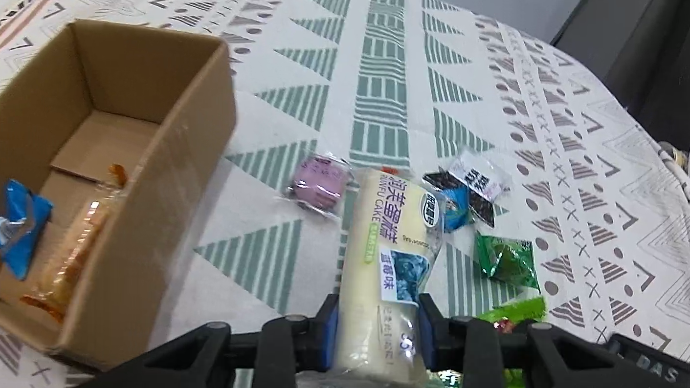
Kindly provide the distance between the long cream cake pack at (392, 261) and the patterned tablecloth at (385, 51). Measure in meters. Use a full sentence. The straight-line distance between the long cream cake pack at (392, 261) and the patterned tablecloth at (385, 51) is 0.359 m.
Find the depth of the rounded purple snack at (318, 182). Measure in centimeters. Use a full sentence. The rounded purple snack at (318, 182) sits 26.2 cm from the camera.
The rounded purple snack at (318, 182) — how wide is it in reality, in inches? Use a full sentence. The real width of the rounded purple snack at (318, 182) is roughly 1.6 in.
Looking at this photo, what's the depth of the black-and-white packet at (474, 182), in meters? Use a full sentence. From the lens, the black-and-white packet at (474, 182) is about 0.300 m away.
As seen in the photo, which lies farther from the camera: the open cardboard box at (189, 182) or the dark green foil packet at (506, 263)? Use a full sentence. Seen from the camera, of the open cardboard box at (189, 182) and the dark green foil packet at (506, 263) the further one is the dark green foil packet.
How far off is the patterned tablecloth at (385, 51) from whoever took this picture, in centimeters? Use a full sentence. The patterned tablecloth at (385, 51) sits 42.7 cm from the camera.
